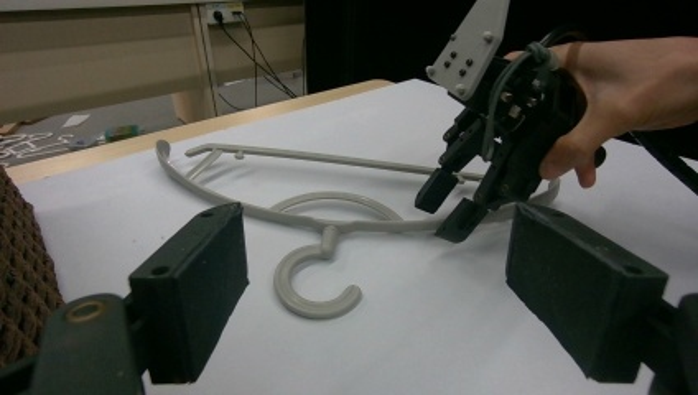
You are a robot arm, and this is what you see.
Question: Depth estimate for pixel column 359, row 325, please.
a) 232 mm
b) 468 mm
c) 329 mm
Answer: a) 232 mm

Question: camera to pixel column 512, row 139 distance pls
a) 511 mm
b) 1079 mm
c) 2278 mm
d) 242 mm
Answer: d) 242 mm

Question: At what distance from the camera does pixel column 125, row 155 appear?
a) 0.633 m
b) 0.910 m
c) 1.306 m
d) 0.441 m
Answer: d) 0.441 m

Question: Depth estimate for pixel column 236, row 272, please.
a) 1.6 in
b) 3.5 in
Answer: b) 3.5 in

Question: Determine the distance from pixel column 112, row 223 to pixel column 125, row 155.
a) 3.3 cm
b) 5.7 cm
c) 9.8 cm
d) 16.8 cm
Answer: d) 16.8 cm

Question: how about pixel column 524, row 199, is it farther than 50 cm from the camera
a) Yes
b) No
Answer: b) No

